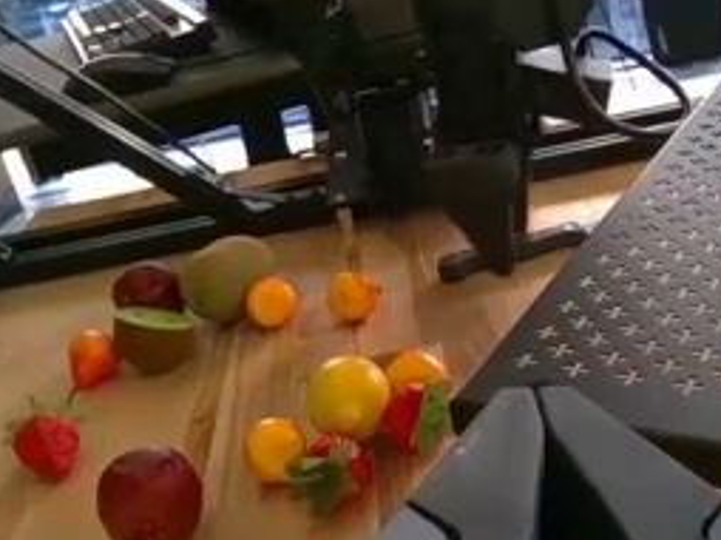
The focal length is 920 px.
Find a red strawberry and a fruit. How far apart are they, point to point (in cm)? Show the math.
Red strawberry: pixel (333, 473), depth: about 42.1 cm
Fruit: pixel (149, 490), depth: about 40.6 cm
Difference in the image plane: about 8.0 cm
Depth difference = 42.1 - 40.6 = 1.5 cm
Total distance = sqrt(difference in the image plane^2 + depth difference^2) = sqrt(8.0^2 + 1.5^2) = 8.1 cm
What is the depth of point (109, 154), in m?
0.715
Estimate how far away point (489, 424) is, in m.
0.093
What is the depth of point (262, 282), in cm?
59.9
